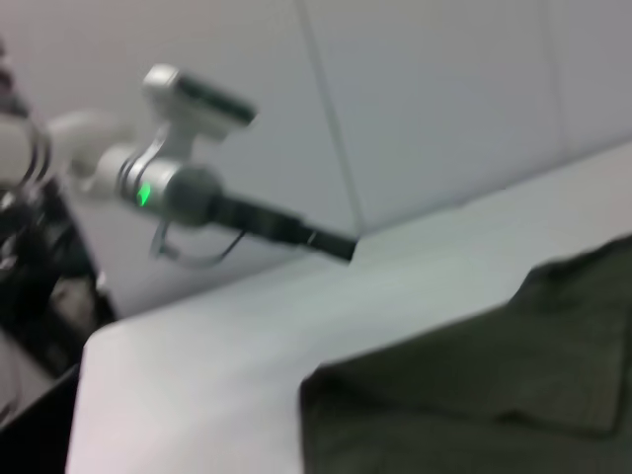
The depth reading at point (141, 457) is 51.8 cm.
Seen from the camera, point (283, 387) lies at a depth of 56.7 cm.
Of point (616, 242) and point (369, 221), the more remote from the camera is point (369, 221).
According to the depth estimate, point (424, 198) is 97.7 cm from the camera.
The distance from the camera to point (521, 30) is 94.5 cm.
